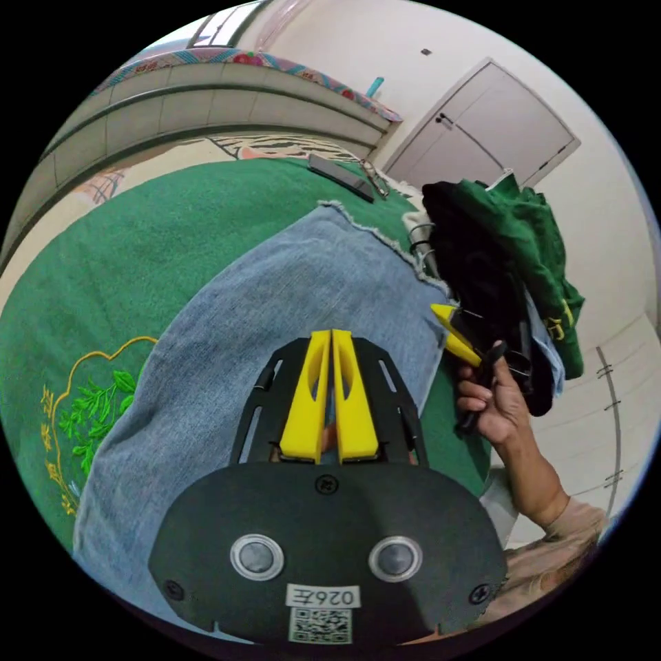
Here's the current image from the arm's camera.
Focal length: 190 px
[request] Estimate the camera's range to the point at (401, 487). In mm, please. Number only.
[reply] 45
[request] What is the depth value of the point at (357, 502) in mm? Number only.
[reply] 42
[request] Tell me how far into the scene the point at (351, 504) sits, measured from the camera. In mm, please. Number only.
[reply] 42
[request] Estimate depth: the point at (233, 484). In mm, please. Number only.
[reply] 43
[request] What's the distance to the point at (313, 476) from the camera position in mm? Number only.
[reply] 49
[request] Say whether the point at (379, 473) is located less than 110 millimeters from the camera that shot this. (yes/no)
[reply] Yes
